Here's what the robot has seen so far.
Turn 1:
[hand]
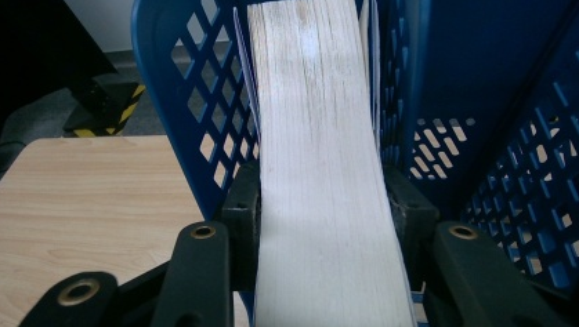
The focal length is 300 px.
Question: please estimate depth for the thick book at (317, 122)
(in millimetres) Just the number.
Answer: 92

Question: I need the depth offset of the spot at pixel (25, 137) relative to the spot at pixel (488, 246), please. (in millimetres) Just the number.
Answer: 1395

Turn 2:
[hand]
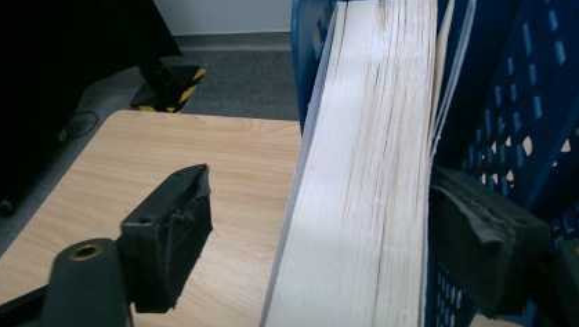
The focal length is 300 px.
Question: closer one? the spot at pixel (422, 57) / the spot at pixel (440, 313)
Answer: spot at pixel (422, 57)

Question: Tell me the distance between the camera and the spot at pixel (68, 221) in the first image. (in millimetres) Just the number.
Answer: 394

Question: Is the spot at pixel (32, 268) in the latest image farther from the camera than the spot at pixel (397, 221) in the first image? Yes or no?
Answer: Yes

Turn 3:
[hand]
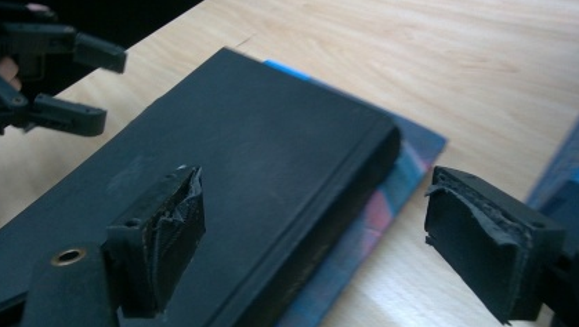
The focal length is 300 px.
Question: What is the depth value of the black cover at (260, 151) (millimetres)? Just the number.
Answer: 173

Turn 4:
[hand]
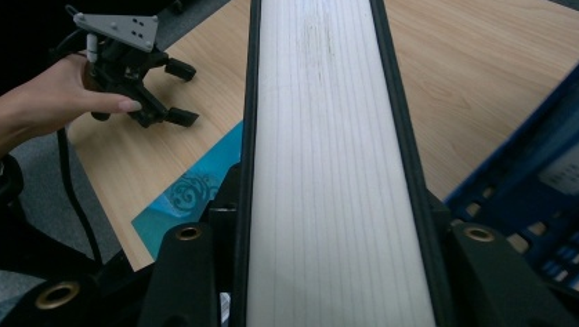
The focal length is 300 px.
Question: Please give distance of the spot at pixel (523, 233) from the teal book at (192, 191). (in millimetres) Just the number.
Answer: 326

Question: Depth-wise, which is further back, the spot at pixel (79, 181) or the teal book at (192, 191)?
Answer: spot at pixel (79, 181)

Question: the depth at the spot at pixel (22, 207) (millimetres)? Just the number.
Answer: 1230

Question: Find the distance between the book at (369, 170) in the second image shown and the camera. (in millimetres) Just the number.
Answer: 87

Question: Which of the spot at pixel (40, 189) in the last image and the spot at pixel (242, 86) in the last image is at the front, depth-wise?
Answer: spot at pixel (242, 86) in the last image

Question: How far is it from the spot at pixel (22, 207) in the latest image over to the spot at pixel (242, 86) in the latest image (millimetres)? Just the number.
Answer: 1344

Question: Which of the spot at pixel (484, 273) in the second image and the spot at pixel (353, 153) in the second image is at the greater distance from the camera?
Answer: spot at pixel (353, 153) in the second image

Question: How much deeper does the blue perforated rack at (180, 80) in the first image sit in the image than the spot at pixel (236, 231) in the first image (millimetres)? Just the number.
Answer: 39

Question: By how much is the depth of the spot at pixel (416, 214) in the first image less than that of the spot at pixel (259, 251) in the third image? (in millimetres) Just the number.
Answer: 67

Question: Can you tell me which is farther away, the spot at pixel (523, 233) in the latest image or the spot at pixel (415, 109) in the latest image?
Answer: spot at pixel (415, 109) in the latest image

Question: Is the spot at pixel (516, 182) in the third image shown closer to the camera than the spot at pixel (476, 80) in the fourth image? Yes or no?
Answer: Yes

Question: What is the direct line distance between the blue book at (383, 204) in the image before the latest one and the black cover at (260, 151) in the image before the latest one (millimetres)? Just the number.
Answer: 79

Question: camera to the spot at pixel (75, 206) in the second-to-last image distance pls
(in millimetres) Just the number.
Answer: 182

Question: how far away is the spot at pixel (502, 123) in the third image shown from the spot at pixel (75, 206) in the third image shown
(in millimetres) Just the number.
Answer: 304

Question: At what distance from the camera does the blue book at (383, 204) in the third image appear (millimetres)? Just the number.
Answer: 177

